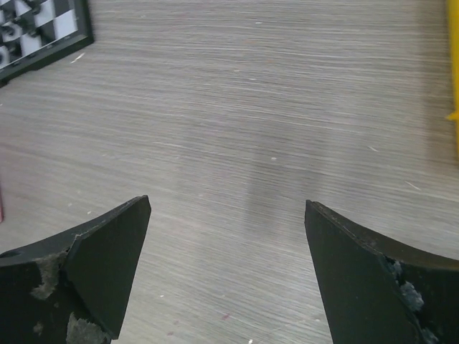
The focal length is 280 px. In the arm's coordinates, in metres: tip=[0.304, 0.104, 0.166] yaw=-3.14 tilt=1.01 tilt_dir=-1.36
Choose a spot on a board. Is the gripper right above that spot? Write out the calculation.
Board: pixel (41, 31)
Where the gripper would land: (274, 203)
Offset right in the image: about -0.316 m
Offset up in the image: about 0.235 m
Image right, in the arm's axes = (cos(yaw), sin(yaw)) = (cos(-3.14), sin(-3.14)) = (-1.000, -0.002)
Image up, in the arm's axes = (-sin(yaw), cos(yaw)) = (0.002, -1.000)
Move = offset right * image right + offset up * image up = -0.316 * (-1.000, -0.002) + 0.235 * (0.002, -1.000) = (0.316, -0.234) m
Goal = tip + move = (0.304, 0.104) + (0.316, -0.234) = (0.620, -0.130) m
Distance to move = sqrt(0.316^2 + (-0.234)^2) = 0.393 m
Lined up (within 0.02 m)? 0.393 >= 0.02, so no
